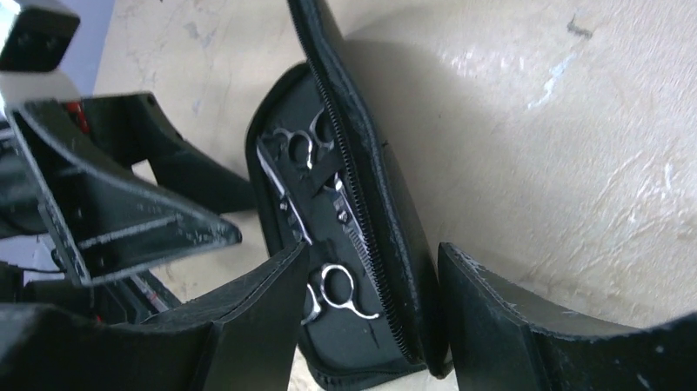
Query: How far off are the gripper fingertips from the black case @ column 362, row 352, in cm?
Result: 9.5 cm.
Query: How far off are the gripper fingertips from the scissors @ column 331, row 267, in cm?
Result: 8.7 cm.
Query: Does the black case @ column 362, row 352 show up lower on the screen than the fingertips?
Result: Yes.
